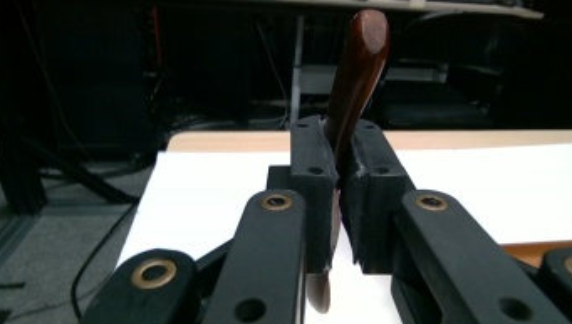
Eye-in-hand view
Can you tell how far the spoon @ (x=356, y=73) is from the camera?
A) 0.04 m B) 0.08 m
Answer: B
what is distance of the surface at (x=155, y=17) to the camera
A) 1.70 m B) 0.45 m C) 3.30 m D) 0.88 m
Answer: A
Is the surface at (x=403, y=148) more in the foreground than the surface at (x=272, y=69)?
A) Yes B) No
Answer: A
